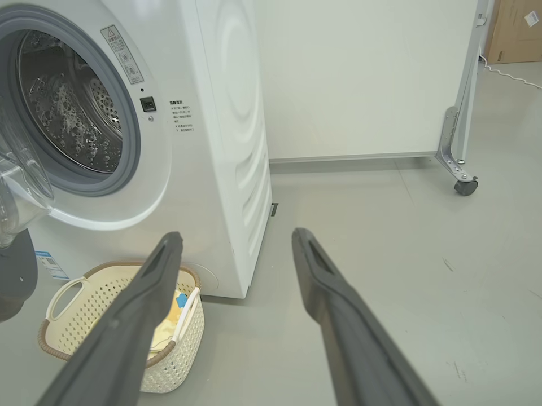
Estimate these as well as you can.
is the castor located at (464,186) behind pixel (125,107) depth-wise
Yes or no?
Yes
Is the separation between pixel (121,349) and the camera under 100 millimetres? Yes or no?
Yes
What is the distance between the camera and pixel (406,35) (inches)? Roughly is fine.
35
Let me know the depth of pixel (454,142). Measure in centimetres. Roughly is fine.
108
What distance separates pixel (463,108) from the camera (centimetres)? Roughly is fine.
102
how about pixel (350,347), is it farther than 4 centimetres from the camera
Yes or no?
Yes
